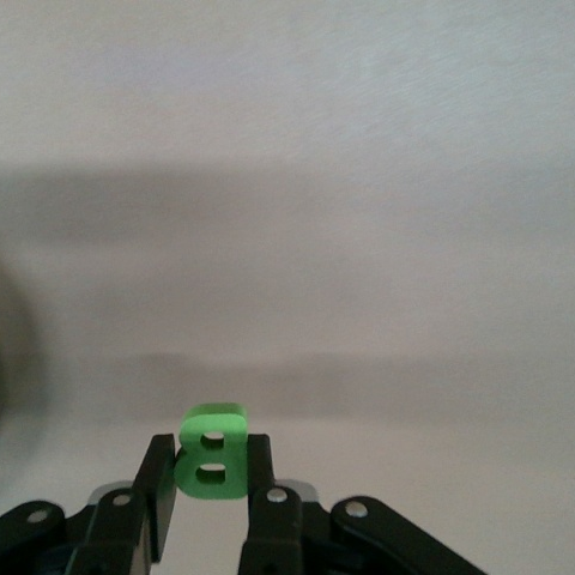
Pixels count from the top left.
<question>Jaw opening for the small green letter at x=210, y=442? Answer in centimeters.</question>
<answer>2.1 centimeters</answer>
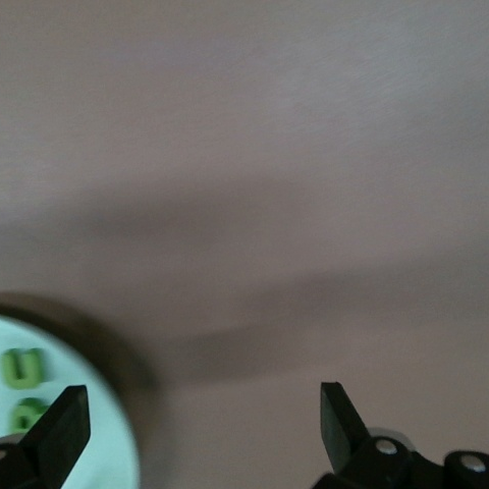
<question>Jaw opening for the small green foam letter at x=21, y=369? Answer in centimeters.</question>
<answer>2.3 centimeters</answer>
